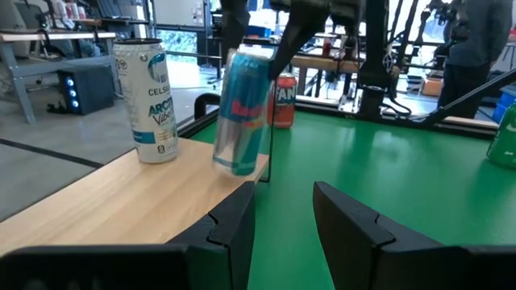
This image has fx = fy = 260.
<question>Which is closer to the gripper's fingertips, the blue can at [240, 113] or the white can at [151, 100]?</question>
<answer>blue can</answer>
